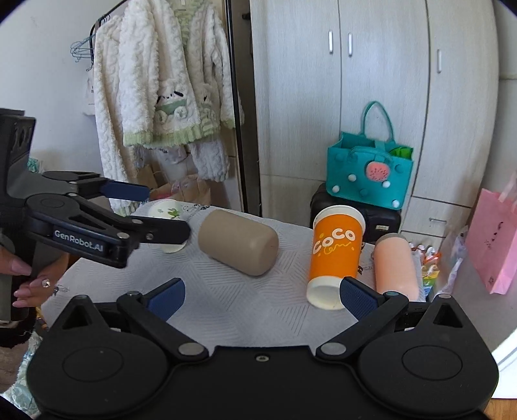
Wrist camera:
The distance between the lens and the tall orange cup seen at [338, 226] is 33 centimetres.
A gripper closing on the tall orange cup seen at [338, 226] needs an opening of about 7 centimetres.
